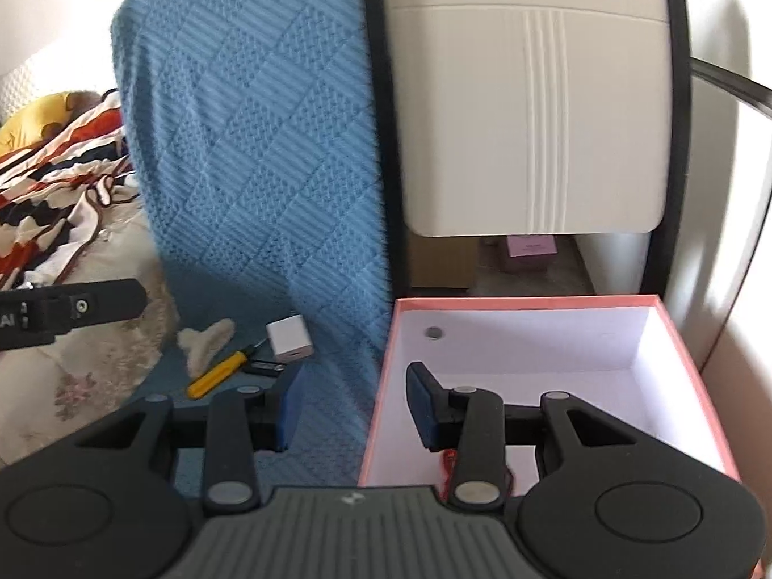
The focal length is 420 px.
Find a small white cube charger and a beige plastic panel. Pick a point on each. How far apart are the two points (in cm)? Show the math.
Small white cube charger: at (290, 340), depth ~ 55.5 cm
Beige plastic panel: at (530, 118), depth ~ 36.5 cm
Difference across the image ~ 35.5 cm
Depth difference = 55.5 - 36.5 = 19.0 cm
Total distance = sqrt(difference across the image**2 + depth difference**2) = sqrt(35.5**2 + 19.0**2) = 40.3 cm
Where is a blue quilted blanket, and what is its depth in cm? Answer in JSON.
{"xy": [257, 147], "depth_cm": 46.7}
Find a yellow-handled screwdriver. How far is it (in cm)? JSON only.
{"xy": [215, 373], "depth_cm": 53.0}
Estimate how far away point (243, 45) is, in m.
0.410
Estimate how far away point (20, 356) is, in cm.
38.3
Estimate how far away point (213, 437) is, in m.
0.071
